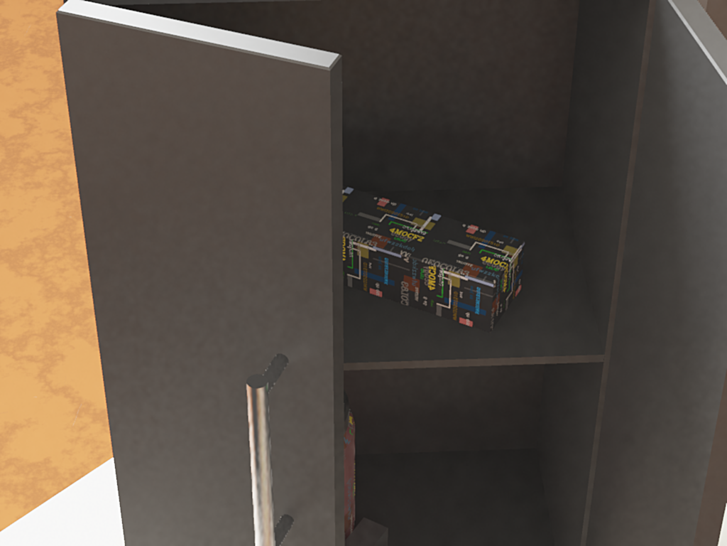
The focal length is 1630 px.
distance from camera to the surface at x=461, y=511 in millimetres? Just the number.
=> 1168
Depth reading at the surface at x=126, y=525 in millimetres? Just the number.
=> 983
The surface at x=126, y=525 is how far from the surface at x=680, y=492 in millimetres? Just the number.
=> 339
